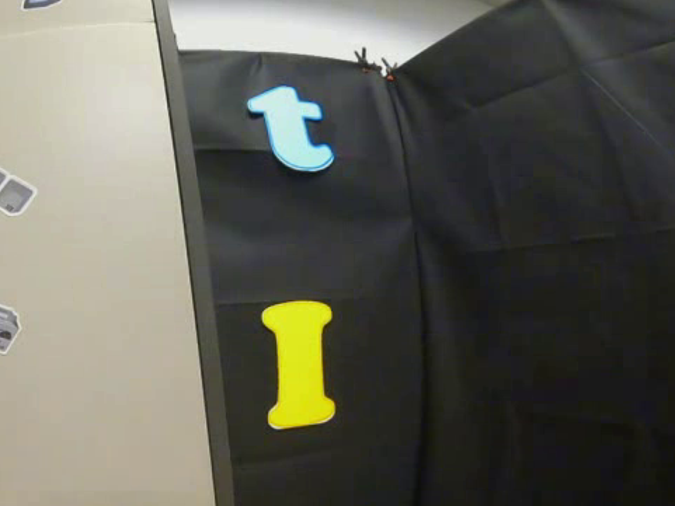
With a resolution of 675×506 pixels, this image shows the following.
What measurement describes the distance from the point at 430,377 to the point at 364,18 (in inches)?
54.06

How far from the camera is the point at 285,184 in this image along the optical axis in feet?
3.597

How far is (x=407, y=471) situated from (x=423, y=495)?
9.8 cm

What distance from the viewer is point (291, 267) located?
105.2 centimetres

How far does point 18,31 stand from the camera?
35.1cm

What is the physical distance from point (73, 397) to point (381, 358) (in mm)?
896

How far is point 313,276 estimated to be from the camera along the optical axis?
3.519ft

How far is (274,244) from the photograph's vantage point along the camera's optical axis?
1.046 metres

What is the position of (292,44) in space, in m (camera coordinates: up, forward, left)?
(0.747, 1.287, 0.077)

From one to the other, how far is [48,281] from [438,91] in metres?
1.141

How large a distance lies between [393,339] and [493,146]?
59.8cm

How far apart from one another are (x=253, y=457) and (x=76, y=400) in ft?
2.439

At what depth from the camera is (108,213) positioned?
13.15 inches

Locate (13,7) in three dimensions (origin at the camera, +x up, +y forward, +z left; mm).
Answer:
(361, 357, 324)

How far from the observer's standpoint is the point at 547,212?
896 mm

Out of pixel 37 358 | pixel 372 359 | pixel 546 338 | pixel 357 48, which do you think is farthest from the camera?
pixel 357 48

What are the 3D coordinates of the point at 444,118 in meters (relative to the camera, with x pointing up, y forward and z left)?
(0.409, 1.153, -0.309)

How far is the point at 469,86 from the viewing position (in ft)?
3.511

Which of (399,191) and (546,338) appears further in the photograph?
(399,191)

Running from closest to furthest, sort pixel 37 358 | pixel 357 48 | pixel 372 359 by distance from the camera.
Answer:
pixel 37 358
pixel 372 359
pixel 357 48

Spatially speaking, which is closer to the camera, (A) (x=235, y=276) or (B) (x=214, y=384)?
(B) (x=214, y=384)

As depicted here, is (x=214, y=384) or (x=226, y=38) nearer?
(x=214, y=384)

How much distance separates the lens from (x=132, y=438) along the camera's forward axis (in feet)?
0.995
